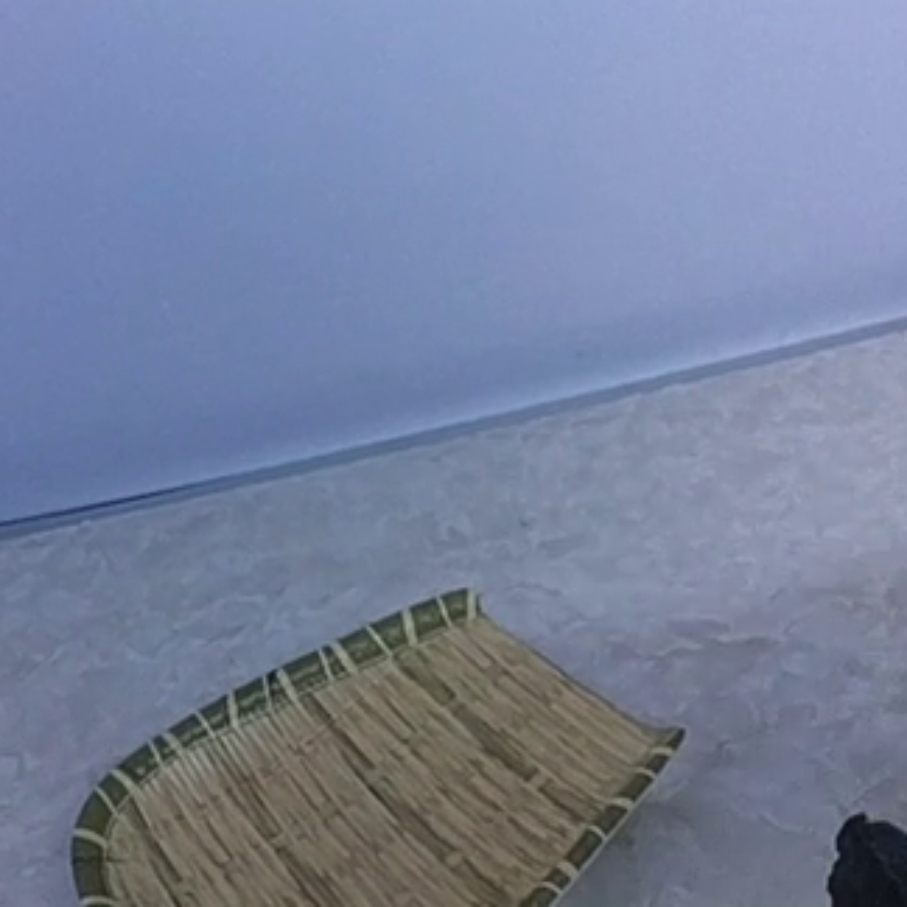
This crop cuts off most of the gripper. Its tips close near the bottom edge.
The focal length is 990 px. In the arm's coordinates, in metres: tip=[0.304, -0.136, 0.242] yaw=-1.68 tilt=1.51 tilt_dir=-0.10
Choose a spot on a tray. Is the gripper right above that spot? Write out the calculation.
Tray: pixel (370, 830)
Spot straight below the gripper: below the picture
Offset right in the picture ≈ -0.044 m
Offset up in the picture ≈ 0.174 m
Picture right, in the arm's axes = (cos(yaw), sin(yaw)) = (cos(-1.68), sin(-1.68)) = (-0.109, -0.994)
Picture up, in the arm's axes = (-sin(yaw), cos(yaw)) = (0.994, -0.109)
Move = offset right * picture right + offset up * picture up = -0.044 * (-0.109, -0.994) + 0.174 * (0.994, -0.109) = (0.178, 0.025) m
New position = tip + move = (0.304, -0.136) + (0.178, 0.025) = (0.482, -0.111) m
Length of the move = sqrt(0.178^2 + 0.025^2) = 0.180 m
Lined up (within 0.02 m)? 0.180 >= 0.02, so no
